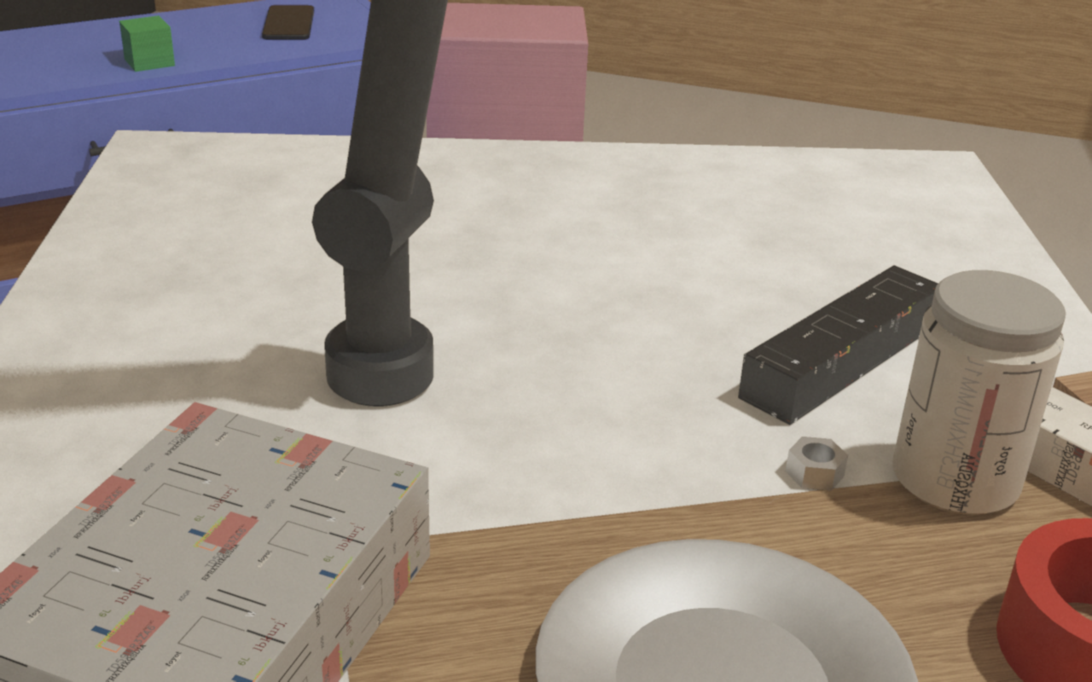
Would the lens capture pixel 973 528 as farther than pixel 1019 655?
Yes

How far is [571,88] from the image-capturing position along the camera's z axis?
218.1 centimetres

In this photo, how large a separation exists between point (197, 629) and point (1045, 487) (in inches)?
20.71

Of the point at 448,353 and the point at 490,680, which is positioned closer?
the point at 490,680

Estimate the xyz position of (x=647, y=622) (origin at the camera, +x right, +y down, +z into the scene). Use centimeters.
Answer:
(5.5, 15.2, 70.4)

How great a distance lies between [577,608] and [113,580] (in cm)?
23.6

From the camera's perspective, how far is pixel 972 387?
0.747m

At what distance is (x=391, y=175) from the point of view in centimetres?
79.7

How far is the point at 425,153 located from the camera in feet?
4.028

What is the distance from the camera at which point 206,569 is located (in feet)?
2.097

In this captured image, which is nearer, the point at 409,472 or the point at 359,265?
the point at 409,472

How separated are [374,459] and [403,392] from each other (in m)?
0.156

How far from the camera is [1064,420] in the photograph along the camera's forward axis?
32.44 inches

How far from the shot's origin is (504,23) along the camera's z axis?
86.71 inches

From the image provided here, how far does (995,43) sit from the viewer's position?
11.365ft

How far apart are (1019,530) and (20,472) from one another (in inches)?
23.96

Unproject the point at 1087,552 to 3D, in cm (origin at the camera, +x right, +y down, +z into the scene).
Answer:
(29.6, 11.6, 71.6)
